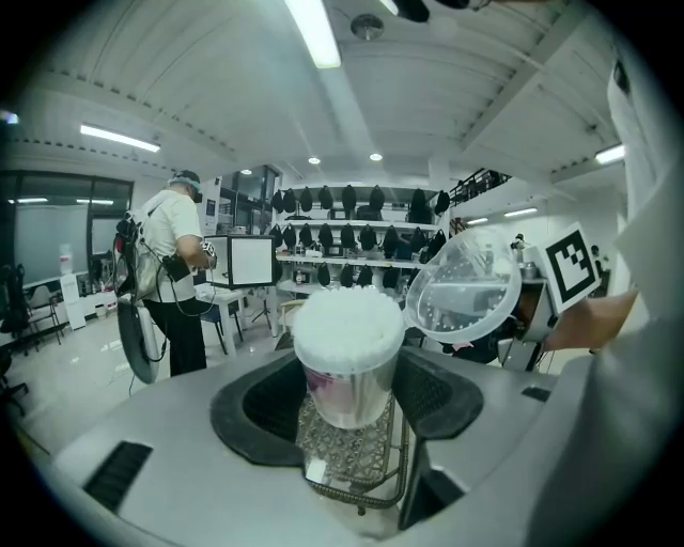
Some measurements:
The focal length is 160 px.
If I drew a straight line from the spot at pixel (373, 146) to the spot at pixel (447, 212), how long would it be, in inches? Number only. 63.8
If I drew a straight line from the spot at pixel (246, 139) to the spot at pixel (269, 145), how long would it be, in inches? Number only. 15.7
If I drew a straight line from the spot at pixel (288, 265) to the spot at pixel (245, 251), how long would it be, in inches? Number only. 33.0
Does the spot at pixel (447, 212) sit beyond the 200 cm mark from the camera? No.
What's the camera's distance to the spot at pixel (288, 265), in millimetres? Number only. 2057
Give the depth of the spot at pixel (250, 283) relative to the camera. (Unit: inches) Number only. 50.0
